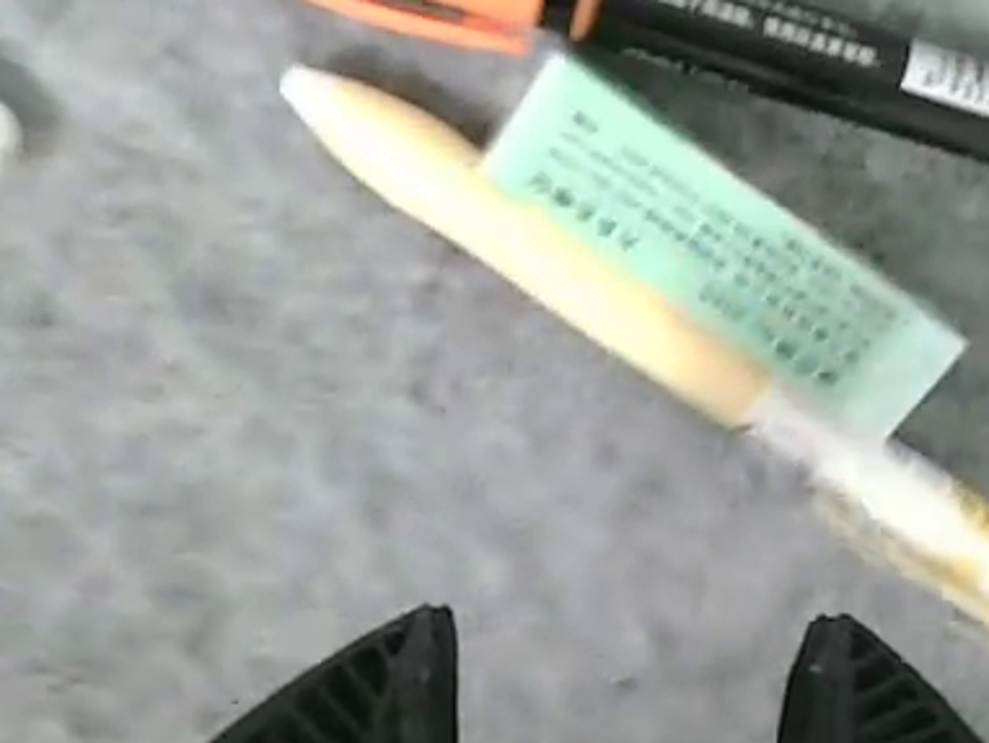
> Pushing it toward the image centre, which direction does the white pen at column 928, row 526 go: right or left?
left
> Suppose the white pen at column 928, row 526 stays put and the pale green eraser at column 576, row 151 gets nudged away from it. Seen from the camera, does the pale green eraser at column 576, row 151 slide left or right?
left
